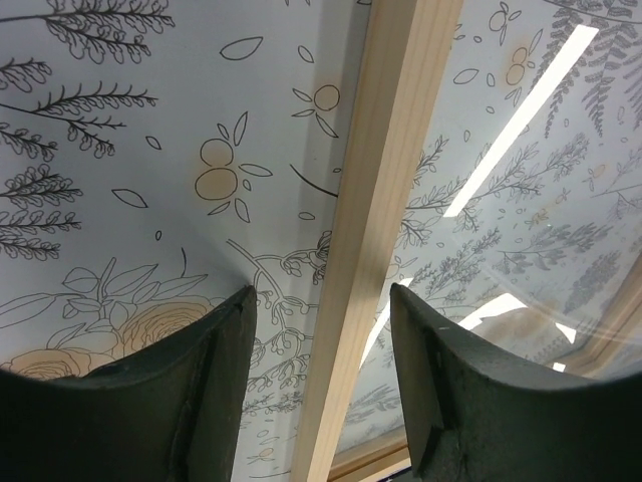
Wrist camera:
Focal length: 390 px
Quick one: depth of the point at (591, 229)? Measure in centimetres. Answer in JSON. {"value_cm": 25.2}
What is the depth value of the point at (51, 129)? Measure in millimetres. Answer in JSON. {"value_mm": 92}
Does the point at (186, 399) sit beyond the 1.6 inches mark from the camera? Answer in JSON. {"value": true}
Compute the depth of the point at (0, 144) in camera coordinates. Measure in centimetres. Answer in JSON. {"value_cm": 9.0}
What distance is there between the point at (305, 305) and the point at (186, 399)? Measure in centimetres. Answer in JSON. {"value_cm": 9.7}
